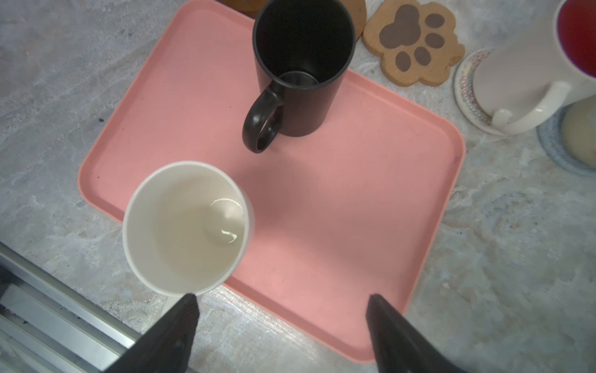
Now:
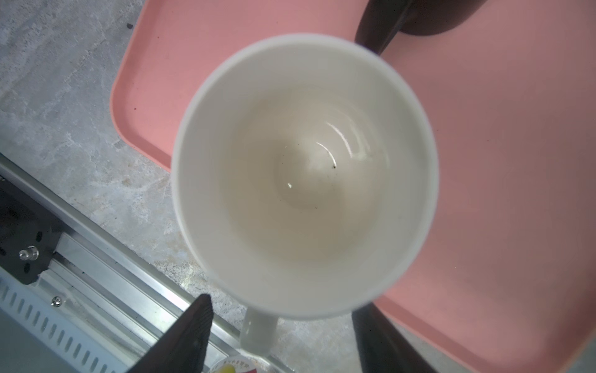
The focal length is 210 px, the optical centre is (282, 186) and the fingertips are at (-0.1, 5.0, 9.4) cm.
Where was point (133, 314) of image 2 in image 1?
[72, 357]
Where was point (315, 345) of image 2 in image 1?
[236, 358]
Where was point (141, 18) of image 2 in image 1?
[112, 116]
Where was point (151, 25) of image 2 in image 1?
[119, 121]
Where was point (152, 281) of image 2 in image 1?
[96, 321]
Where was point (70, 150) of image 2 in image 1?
[33, 210]
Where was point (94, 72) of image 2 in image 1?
[66, 150]
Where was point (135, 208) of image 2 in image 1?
[88, 255]
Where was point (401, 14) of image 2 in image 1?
[262, 127]
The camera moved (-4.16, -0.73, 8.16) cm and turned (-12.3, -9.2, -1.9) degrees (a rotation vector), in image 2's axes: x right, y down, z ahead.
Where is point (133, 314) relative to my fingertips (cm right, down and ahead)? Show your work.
Same point in image 1: (72, 357)
Lens distortion: small
Corrected for the turn = (72, 357) rotated by (12.3, 9.2, 1.9) degrees = (146, 273)
Shift in y = 273 − 314 = -41 px
Pixels from centre = 273 − 186 = 87 px
Depth = (focal length × move down − pixels from centre × move ahead) ÷ shift = (210 × (-0.73) − 87 × 8.16) ÷ (-41) = (-153.3 − 709.92) ÷ (-41) = -863.22 ÷ (-41) = 21.1 cm
Right of the camera ≈ -15.0 cm
Down from the camera ≈ 12.1 cm
From the fingertips = (right, down, depth) − fingertips = (-15.0, 12.1, 21.1) − (-0.1, 5.0, 9.4) = (-14.9, 7.1, 11.7) cm
Between the fingers? no
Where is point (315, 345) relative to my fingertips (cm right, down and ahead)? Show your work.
Same point in image 1: (236, 358)
Lens distortion: small
Corrected for the turn = (236, 358) rotated by (12.3, 9.2, 1.9) degrees = (270, 290)
Shift in y = 290 − 345 = -55 px
Pixels from centre = 290 − 186 = 104 px
Depth = (focal length × move down − pixels from centre × move ahead) ÷ shift = (210 × (-0.73) − 104 × 8.16) ÷ (-55) = (-153.3 − 848.64) ÷ (-55) = -1001.94 ÷ (-55) = 18.2 cm
Right of the camera ≈ 2.9 cm
Down from the camera ≈ 13.0 cm
From the fingertips = (right, down, depth) − fingertips = (2.9, 13.0, 18.2) − (-0.1, 5.0, 9.4) = (3.0, 8.0, 8.8) cm
Between the fingers? no
